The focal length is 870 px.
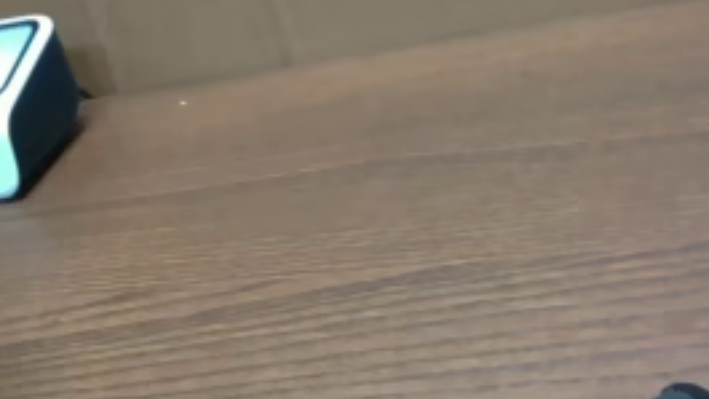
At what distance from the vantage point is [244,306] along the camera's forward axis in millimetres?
417

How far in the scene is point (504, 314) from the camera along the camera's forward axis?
0.38 meters

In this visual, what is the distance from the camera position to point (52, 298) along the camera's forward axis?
1.501ft

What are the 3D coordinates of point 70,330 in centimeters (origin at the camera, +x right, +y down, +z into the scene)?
(-14.3, 6.6, 42.9)

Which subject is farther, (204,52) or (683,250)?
(204,52)

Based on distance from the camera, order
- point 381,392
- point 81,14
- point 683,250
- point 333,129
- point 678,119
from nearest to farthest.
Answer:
point 381,392, point 683,250, point 678,119, point 333,129, point 81,14

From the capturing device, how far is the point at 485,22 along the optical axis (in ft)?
1.98

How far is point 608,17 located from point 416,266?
0.27 m

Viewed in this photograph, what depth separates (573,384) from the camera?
13.43 inches

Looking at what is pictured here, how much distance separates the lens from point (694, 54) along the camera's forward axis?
52.4cm

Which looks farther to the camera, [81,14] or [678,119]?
[81,14]

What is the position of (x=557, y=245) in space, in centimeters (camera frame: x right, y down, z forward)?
(8.9, 1.9, 40.9)

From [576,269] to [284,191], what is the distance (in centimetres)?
17.3

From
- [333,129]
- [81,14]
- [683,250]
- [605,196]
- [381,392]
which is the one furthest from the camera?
[81,14]

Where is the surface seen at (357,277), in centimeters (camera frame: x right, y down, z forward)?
(0.0, 3.6, 42.0)

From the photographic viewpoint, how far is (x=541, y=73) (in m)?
0.55

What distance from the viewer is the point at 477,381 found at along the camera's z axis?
351mm

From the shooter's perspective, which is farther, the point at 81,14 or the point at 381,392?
the point at 81,14

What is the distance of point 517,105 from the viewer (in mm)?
522

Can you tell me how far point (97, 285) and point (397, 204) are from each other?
6.48 inches

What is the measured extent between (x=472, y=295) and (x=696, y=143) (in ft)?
0.48

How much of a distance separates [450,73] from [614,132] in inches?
5.22

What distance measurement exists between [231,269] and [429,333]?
0.382ft
